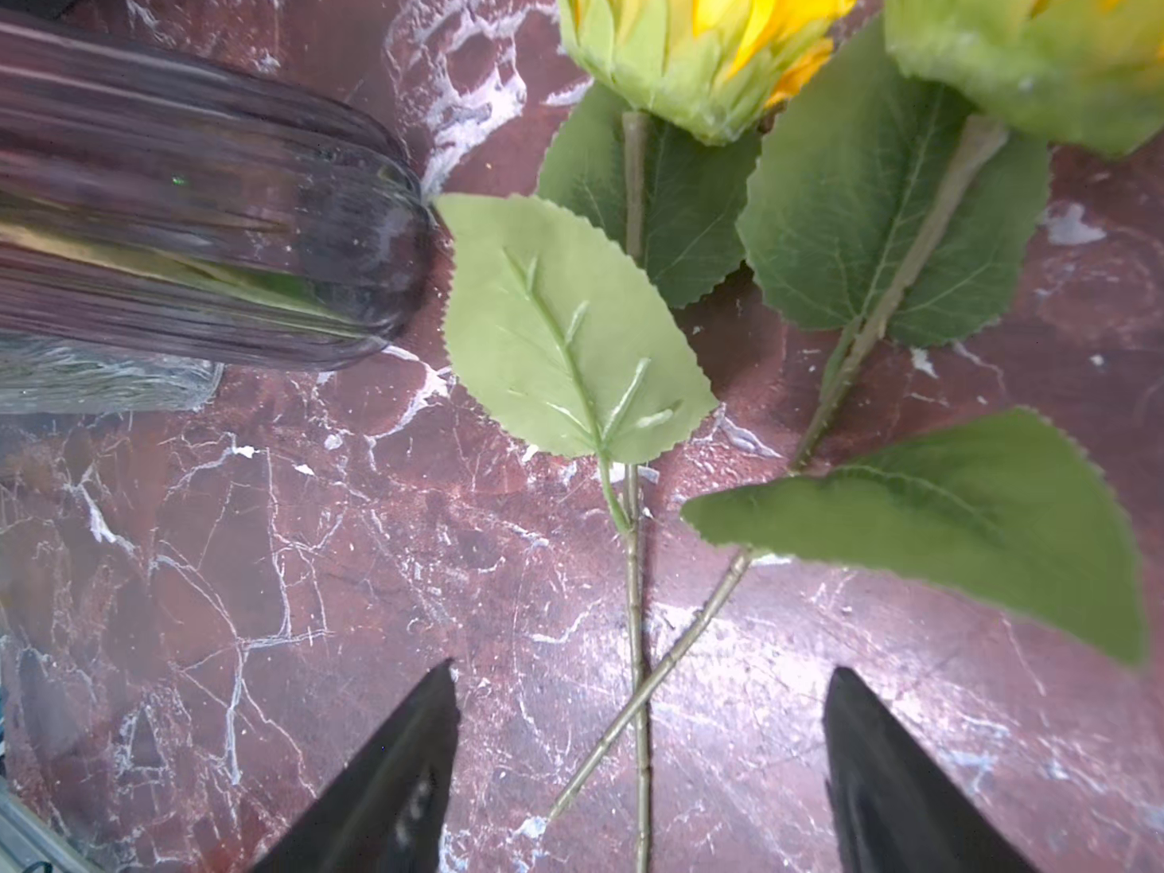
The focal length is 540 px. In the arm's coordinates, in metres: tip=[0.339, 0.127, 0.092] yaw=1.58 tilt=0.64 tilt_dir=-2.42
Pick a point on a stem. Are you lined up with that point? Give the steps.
Stem: pixel (741, 563)
Going straight down, the gripper lands at: (750, 566)
Gap right in the image ≈ -0.003 m
Gap up in the image ≈ 0.000 m
Image right, in the arm's axes = (cos(yaw), sin(yaw)) = (cos(1.58), sin(1.58)) = (-0.009, 1.000)
Image up, in the arm's axes = (-sin(yaw), cos(yaw)) = (-1.000, -0.009)
Move = gap right × image right + gap up × image up = -0.003 × (-0.009, 1.000) + 0.000 × (-1.000, -0.009) = (0.000, -0.003) m
Target = tip + move = (0.339, 0.127) + (0.000, -0.003) = (0.339, 0.124) m
Distance to move = √(0.000² + (-0.003)²) = 0.003 m
Lined up (within 0.02 m)? 0.003 < 0.02, so yes
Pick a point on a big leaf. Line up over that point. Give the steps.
Big leaf: pixel (863, 138)
Going straight down, the gripper lands at: (750, 566)
Gap right in the image ≈ 0.034 m
Gap up in the image ≈ 0.109 m
Image right, in the arm's axes = (cos(yaw), sin(yaw)) = (cos(1.58), sin(1.58)) = (-0.009, 1.000)
Image up, in the arm's axes = (-sin(yaw), cos(yaw)) = (-1.000, -0.009)
Move = gap right × image right + gap up × image up = 0.034 × (-0.009, 1.000) + 0.109 × (-1.000, -0.009) = (-0.109, 0.033) m
Target = tip + move = (0.339, 0.127) + (-0.109, 0.033) = (0.230, 0.160) m
Distance to move = √((-0.109)² + 0.033²) = 0.114 m
Lined up to begin with (within 0.02 m)? 0.114 ≥ 0.02, so no
